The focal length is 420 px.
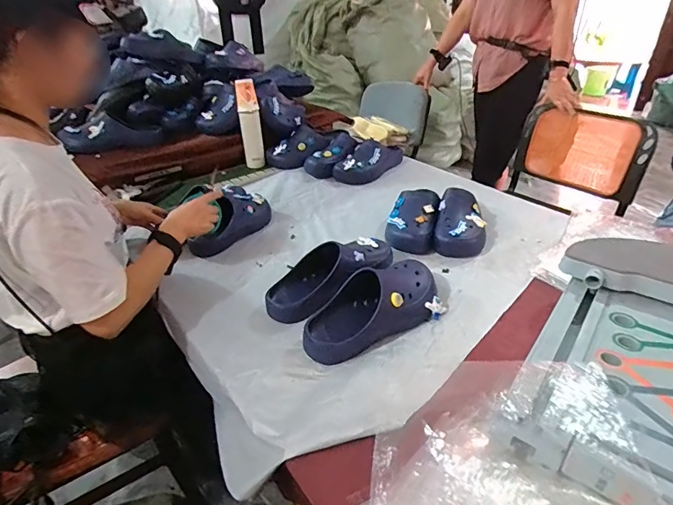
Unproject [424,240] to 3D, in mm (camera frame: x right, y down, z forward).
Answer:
(203, -28, 976)

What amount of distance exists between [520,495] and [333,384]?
0.297 metres

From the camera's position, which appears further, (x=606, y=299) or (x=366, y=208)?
(x=366, y=208)

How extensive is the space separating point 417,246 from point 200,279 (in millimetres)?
487

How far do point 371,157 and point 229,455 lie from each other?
0.976m

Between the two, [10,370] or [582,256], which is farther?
[10,370]

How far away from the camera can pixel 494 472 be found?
1.602ft

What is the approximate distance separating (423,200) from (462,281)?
248 millimetres

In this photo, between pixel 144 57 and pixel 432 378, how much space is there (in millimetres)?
1545

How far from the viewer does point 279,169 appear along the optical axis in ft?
4.795

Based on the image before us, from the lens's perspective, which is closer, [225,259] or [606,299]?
[606,299]

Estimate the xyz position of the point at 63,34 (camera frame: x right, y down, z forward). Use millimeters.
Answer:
(-465, -372, 717)

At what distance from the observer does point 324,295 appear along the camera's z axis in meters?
0.791

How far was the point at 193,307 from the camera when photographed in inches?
33.18

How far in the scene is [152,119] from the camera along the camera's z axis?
4.641 feet

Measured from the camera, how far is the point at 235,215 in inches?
41.37

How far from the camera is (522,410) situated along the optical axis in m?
0.528

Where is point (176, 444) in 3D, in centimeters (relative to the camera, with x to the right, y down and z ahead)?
(-38.4, 46.2, 101.0)

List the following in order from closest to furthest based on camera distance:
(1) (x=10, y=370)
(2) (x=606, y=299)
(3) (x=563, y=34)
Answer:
(2) (x=606, y=299), (1) (x=10, y=370), (3) (x=563, y=34)

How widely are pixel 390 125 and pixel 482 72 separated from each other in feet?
1.586

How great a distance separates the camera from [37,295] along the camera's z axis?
74.7cm

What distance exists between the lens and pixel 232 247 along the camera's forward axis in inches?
40.53

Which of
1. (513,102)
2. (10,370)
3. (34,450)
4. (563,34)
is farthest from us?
(513,102)
